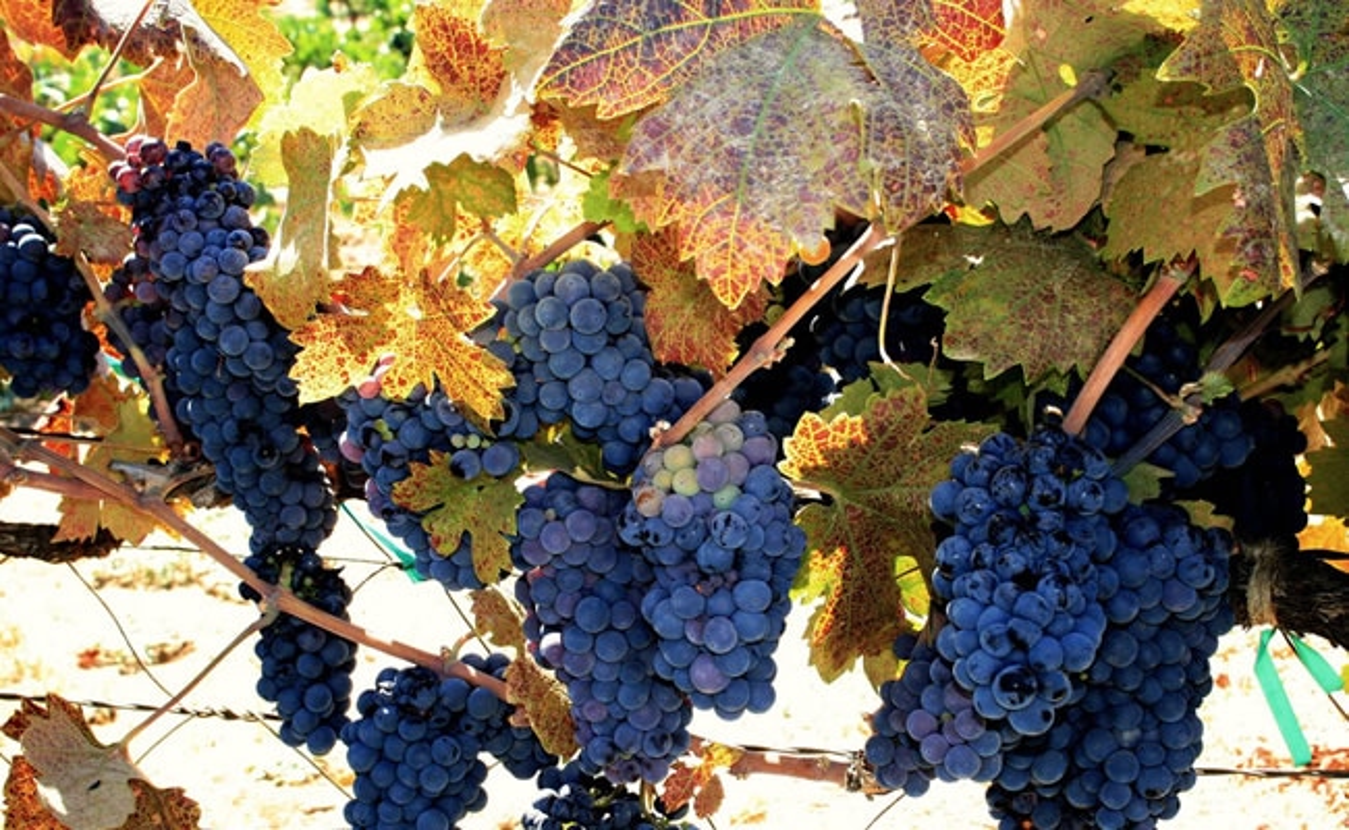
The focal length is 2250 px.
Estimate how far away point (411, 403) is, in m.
0.933
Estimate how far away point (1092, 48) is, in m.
0.896
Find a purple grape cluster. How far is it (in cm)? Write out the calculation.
Location: (221, 337)
Opposite edges: (154, 142), (291, 544)
Span in pixels = sqrt((291 - 154)^2 + (544 - 142)^2) = 425 px
Real span: about 19.5 cm
Distance from the camera = focal length * real span / span in pixels = 2250 * 19.5 / 425 = 103.2 cm
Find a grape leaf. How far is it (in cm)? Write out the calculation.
Location: (791, 152)
Opposite edges: (617, 194), (961, 94)
Span in pixels = sqrt((961 - 617)^2 + (194 - 94)^2) = 358 px
Real span: about 12.9 cm
Distance from the camera = focal length * real span / span in pixels = 2250 * 12.9 / 358 = 81.1 cm
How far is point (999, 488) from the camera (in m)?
0.863
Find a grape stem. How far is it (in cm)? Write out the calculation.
Location: (1125, 343)
Opposite edges: (1063, 430), (1190, 258)
Span in pixels = sqrt((1190 - 1063)^2 + (430 - 258)^2) = 214 px
Real span: about 8.5 cm
Distance from the camera = focal length * real span / span in pixels = 2250 * 8.5 / 214 = 89.4 cm
